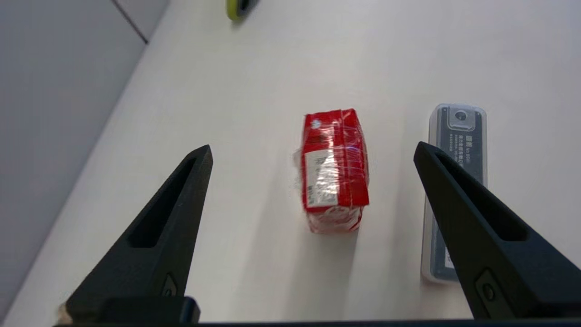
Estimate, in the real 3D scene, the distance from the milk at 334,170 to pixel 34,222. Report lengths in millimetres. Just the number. 237
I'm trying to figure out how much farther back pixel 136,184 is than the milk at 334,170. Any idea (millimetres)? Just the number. 110
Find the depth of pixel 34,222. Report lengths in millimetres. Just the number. 220
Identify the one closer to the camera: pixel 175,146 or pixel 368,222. pixel 368,222
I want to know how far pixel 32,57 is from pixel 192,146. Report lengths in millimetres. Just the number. 118
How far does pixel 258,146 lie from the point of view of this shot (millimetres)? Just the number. 237
